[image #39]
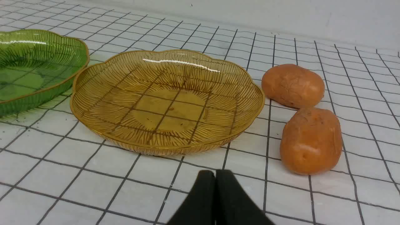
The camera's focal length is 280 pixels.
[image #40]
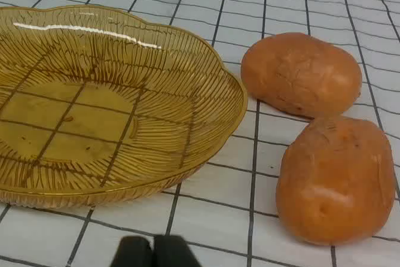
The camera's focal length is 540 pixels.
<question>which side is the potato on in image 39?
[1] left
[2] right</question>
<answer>[2] right</answer>
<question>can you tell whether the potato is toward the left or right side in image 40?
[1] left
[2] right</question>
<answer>[2] right</answer>
